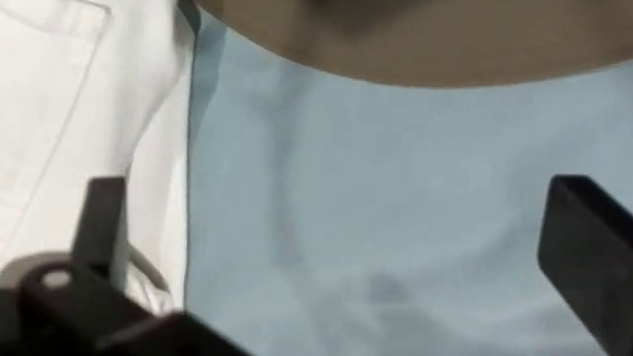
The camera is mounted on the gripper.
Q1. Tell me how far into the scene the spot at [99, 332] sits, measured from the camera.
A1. approximately 99 millimetres

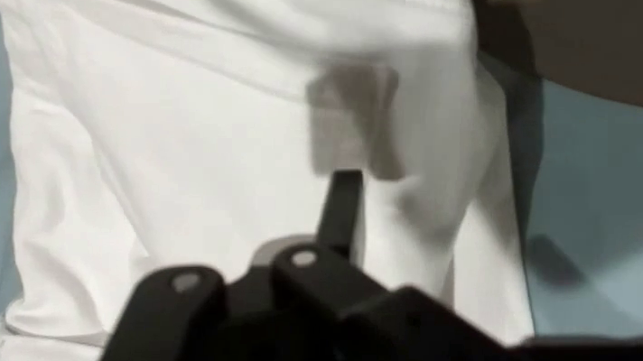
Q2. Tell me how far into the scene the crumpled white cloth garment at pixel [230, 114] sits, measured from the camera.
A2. approximately 194 millimetres

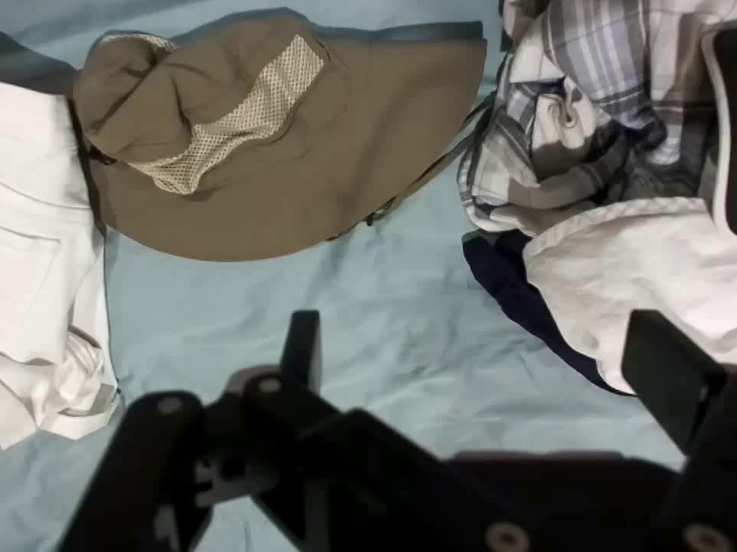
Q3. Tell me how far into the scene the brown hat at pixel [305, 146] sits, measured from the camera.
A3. approximately 451 millimetres

